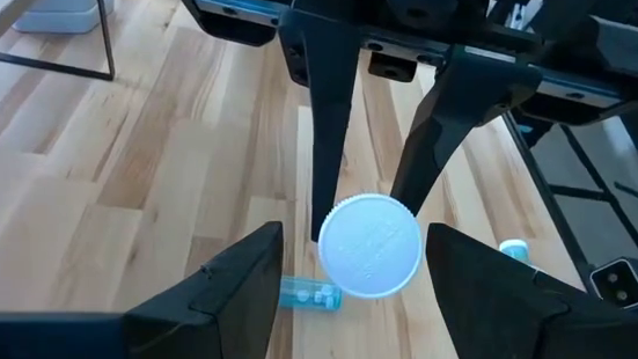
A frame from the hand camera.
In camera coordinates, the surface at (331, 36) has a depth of 13.2 cm.
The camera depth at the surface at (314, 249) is 33.8 cm.
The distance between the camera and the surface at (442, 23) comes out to 13.2 cm.
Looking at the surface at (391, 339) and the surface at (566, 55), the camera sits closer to the surface at (566, 55).
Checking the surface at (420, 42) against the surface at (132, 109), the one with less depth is the surface at (420, 42).
